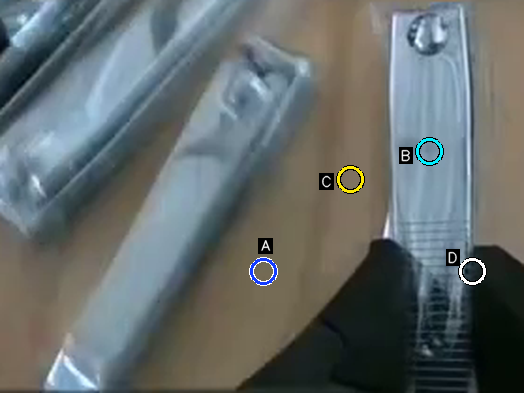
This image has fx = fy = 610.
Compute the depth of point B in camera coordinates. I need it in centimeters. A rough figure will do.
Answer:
~11 centimeters
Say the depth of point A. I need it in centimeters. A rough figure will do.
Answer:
~12 centimeters
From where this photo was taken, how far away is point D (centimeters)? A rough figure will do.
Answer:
~9 centimeters
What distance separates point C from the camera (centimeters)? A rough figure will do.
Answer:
~12 centimeters
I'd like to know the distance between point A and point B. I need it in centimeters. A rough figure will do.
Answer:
~4 centimeters
